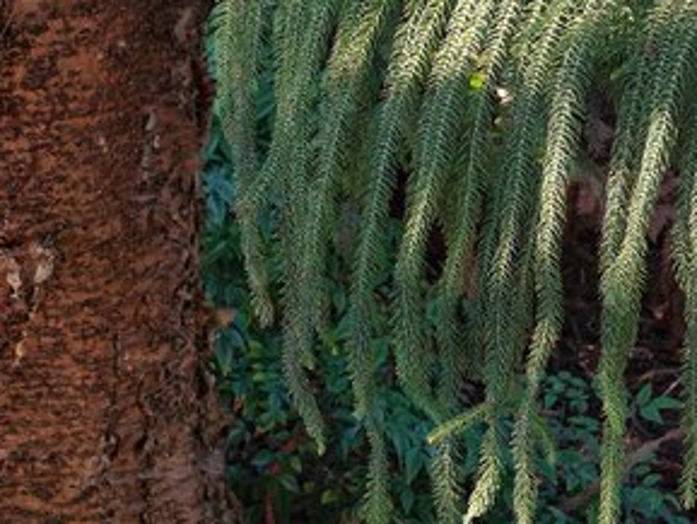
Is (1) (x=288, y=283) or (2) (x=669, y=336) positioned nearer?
(1) (x=288, y=283)

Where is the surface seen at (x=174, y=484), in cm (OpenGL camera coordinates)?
(-27, -35, -278)

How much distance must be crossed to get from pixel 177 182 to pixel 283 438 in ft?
2.96

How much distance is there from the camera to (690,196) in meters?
1.98

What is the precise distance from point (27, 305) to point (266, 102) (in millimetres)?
1169

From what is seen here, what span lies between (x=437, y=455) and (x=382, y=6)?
2.09 feet

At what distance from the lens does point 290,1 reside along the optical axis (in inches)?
85.7

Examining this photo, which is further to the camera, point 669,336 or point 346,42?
point 669,336

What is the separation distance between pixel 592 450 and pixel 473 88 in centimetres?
151

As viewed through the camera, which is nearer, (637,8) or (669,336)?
(637,8)

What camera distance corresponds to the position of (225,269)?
343 cm

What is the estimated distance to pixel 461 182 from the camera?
7.03 feet

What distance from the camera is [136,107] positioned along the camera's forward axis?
252 centimetres

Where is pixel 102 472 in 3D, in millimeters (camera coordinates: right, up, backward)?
(-368, -316, -2683)

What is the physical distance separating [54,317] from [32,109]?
1.00ft

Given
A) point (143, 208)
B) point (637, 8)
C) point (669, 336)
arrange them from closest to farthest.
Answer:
point (637, 8)
point (143, 208)
point (669, 336)

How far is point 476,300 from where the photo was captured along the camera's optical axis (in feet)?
7.34

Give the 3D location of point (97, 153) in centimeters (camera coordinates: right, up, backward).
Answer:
(-35, 15, -249)

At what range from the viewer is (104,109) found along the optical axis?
8.14 feet

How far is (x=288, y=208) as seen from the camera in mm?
2229

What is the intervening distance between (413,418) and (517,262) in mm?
1187

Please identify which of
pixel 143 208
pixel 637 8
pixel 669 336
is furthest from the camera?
pixel 669 336

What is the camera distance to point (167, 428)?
2.73m
